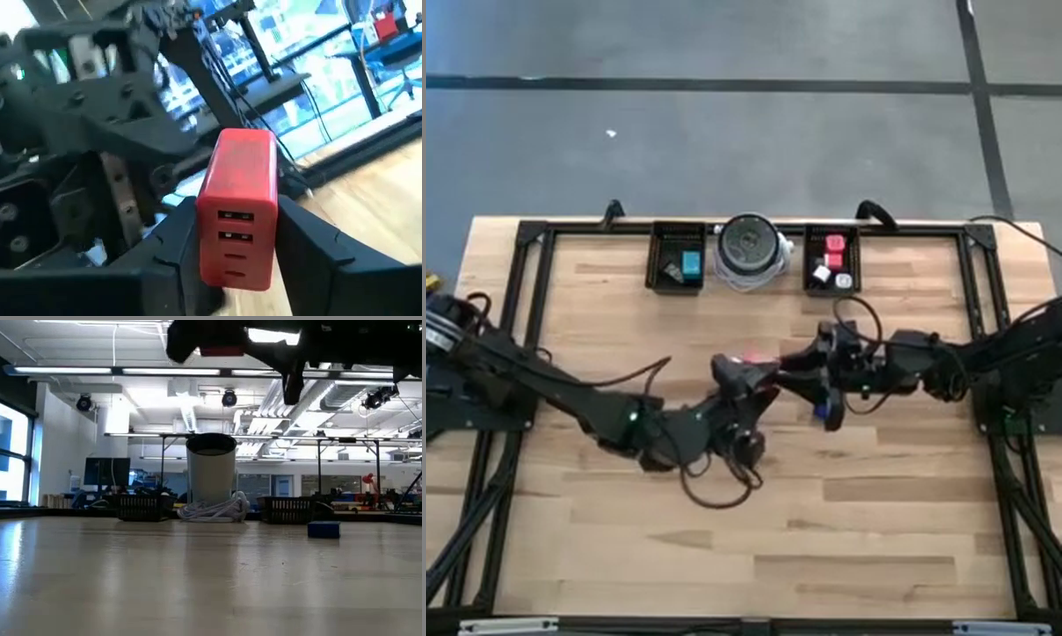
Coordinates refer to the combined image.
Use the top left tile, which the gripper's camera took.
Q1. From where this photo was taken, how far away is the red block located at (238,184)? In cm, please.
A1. About 9.3 centimetres from the camera.

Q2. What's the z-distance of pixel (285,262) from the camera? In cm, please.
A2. Close to 8.6 centimetres.

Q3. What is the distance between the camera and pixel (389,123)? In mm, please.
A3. I'd say 571 millimetres.

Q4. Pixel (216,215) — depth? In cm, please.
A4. Depth: 9.1 centimetres.

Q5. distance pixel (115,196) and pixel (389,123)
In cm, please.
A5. 59.7 centimetres

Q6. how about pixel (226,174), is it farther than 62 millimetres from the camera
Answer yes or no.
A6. Yes.

